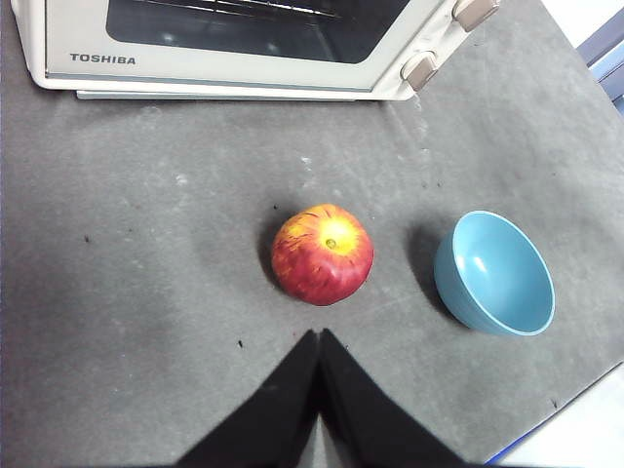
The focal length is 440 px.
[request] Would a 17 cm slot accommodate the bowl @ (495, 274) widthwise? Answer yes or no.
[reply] yes
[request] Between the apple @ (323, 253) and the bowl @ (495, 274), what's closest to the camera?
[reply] the apple
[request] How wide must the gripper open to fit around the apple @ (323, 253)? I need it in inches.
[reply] 3.0 in
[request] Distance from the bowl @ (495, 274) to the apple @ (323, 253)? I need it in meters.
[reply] 0.239 m
